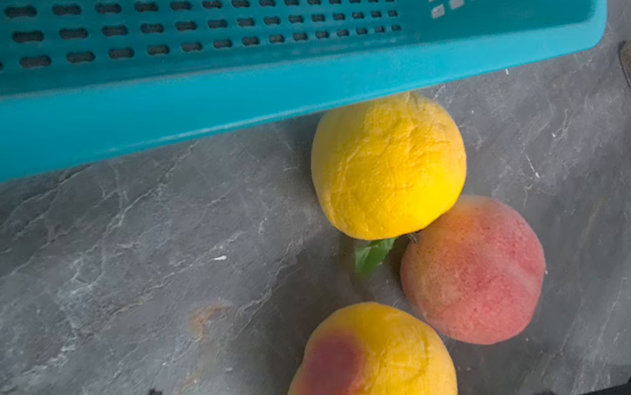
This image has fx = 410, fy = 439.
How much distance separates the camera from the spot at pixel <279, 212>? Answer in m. 0.217
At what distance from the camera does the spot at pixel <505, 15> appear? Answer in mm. 235
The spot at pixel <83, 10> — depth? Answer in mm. 174
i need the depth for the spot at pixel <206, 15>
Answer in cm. 19.9
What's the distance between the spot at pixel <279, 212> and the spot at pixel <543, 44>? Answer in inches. 5.7
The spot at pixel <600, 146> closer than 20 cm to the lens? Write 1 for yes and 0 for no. 0
